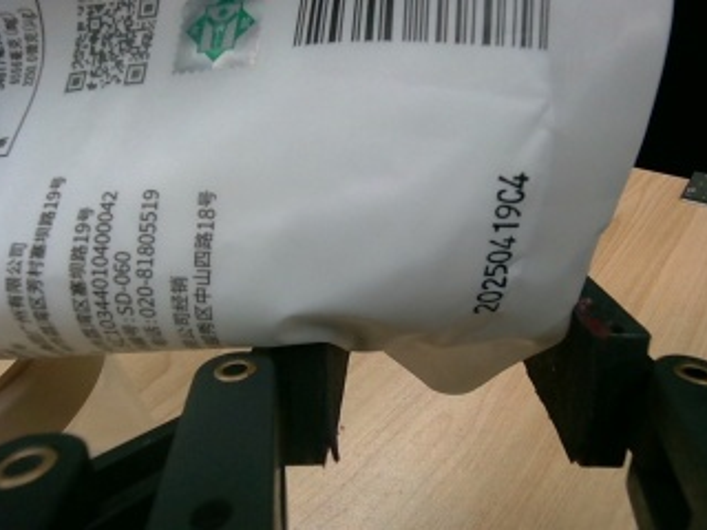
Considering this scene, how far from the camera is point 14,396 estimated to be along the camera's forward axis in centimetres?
10.2

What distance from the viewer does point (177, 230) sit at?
6.3 centimetres

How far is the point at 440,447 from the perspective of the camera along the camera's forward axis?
0.183 meters

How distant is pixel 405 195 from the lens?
5.9 centimetres

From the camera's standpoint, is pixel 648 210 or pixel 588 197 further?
pixel 648 210

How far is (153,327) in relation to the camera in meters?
0.064

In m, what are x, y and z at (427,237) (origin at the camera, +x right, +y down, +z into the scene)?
(0.009, -0.003, 0.059)

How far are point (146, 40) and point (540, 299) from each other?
0.065 m

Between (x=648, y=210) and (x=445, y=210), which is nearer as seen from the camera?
(x=445, y=210)

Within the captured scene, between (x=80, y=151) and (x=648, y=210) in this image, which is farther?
(x=648, y=210)

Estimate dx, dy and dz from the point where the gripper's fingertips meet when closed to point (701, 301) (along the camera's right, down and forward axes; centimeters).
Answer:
(15.9, 1.1, 11.7)

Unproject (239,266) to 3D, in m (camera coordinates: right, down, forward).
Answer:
(-0.014, 0.000, 0.062)

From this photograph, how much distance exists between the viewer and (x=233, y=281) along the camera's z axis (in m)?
0.062

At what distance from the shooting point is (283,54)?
62mm

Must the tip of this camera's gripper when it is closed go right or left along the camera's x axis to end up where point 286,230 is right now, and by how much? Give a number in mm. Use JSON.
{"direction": "left", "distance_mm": 27}

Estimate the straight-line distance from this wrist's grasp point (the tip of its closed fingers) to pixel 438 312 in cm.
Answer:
4.9

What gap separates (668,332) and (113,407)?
22.9cm

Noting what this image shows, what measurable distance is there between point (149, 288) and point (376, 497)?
0.138 m

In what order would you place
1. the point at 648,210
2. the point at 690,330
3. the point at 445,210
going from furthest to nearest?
the point at 648,210 > the point at 690,330 > the point at 445,210

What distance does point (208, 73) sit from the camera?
0.064 meters

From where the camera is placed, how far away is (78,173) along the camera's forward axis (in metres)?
0.065

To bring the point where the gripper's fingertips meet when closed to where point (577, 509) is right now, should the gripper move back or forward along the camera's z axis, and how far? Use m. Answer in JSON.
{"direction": "forward", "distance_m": 0.045}

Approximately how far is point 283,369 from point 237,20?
0.048 m

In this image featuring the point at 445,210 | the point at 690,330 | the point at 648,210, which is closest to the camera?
the point at 445,210

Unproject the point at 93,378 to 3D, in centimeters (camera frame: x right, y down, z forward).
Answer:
(-6.4, 2.8, 12.3)

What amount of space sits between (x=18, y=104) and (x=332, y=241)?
48 millimetres

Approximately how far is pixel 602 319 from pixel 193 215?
62 millimetres
